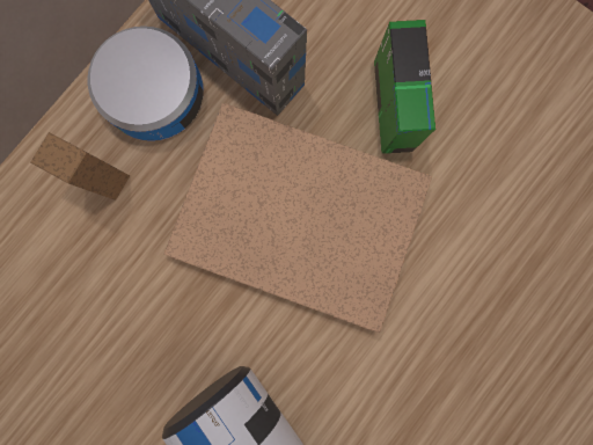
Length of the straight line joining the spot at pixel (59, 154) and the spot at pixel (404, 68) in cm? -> 24.1 cm
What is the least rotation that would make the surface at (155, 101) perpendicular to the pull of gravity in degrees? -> 0 deg
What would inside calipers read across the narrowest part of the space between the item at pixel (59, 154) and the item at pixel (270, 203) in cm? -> 5.6 cm
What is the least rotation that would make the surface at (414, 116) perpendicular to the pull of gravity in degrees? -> 0 deg
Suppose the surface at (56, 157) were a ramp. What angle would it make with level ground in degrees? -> 0 deg
